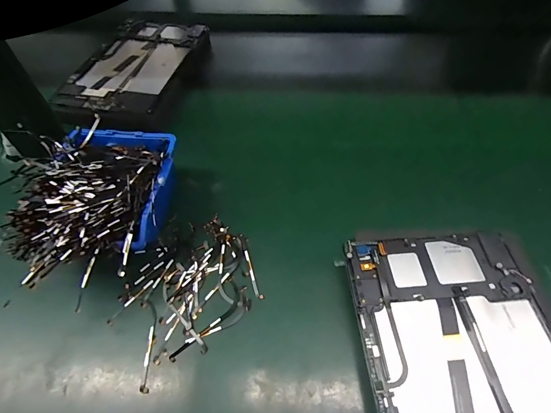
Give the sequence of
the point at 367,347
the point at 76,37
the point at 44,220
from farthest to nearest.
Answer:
1. the point at 76,37
2. the point at 44,220
3. the point at 367,347

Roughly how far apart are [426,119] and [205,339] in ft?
1.366

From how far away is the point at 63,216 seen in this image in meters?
0.290

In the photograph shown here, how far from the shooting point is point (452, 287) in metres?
0.287

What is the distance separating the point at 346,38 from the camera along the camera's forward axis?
23.53 inches

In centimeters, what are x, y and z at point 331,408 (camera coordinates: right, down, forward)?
(4.5, 16.1, 26.5)

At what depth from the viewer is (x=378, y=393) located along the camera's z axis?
24.1 centimetres

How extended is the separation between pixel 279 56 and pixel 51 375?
538mm

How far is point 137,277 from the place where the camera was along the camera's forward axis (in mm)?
322

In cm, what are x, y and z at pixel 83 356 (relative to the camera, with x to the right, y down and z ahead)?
(-16.6, 12.9, 28.6)

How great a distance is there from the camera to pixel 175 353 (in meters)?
0.282

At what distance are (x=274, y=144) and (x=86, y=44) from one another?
1.673 feet

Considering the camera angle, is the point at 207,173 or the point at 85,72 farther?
the point at 85,72

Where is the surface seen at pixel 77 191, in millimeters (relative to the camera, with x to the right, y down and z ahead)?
(-178, -13, 298)

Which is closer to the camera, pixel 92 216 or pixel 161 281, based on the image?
pixel 92 216

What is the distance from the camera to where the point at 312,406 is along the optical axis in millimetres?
267

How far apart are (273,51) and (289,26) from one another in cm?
7.6

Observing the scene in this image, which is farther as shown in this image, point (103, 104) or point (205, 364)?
point (103, 104)

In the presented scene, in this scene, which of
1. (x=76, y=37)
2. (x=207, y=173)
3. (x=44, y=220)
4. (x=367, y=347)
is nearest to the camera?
(x=367, y=347)

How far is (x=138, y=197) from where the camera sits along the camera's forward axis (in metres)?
0.298

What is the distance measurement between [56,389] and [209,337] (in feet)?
0.442

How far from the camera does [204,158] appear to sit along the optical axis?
1.347ft

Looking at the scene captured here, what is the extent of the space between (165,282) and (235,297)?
0.227ft
